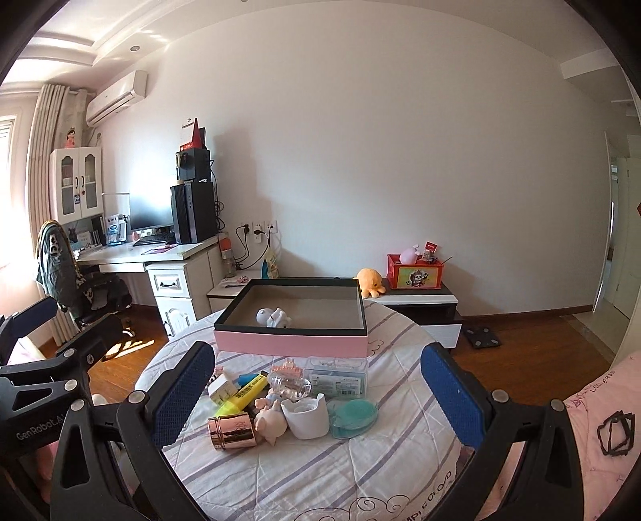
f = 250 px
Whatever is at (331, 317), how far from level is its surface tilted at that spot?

About 1 deg.

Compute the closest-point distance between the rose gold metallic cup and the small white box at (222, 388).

About 5 centimeters.

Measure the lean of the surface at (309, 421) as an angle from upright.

About 21 deg.

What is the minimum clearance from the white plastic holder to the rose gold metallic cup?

About 4 centimeters.

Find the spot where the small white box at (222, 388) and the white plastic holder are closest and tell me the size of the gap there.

About 8 centimeters.

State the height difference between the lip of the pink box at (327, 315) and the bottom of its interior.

About 5 centimeters.

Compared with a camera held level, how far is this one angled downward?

About 17 deg.

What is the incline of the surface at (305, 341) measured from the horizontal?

About 86 deg.

